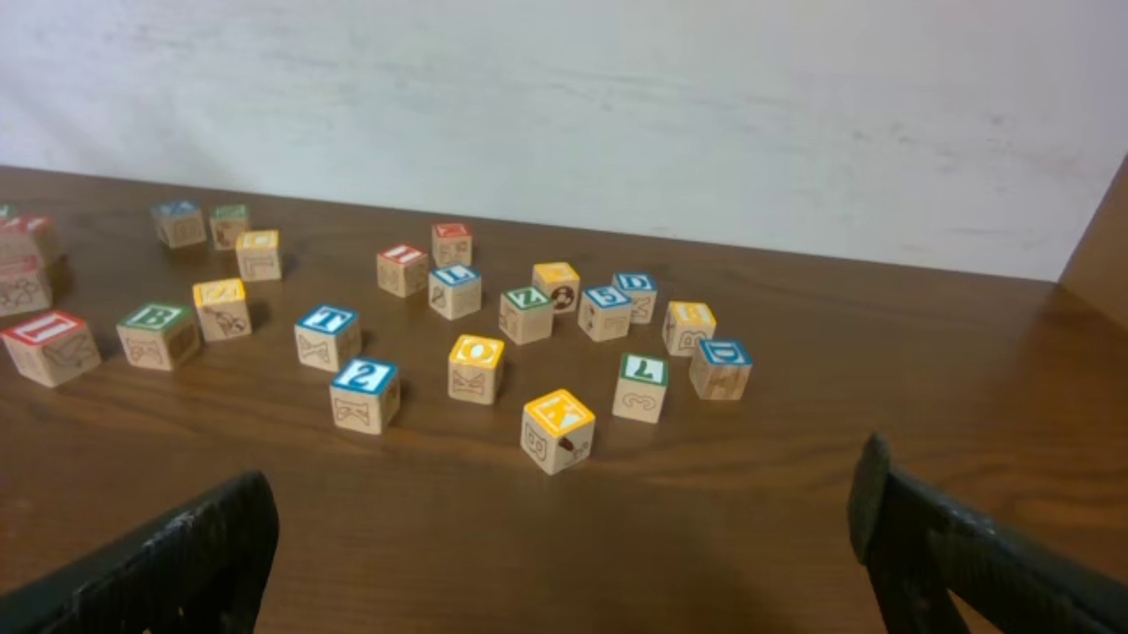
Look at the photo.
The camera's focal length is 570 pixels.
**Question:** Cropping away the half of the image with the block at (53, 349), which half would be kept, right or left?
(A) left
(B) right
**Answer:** B

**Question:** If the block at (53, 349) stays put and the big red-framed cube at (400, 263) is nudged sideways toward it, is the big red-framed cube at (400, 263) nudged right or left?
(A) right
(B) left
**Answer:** B

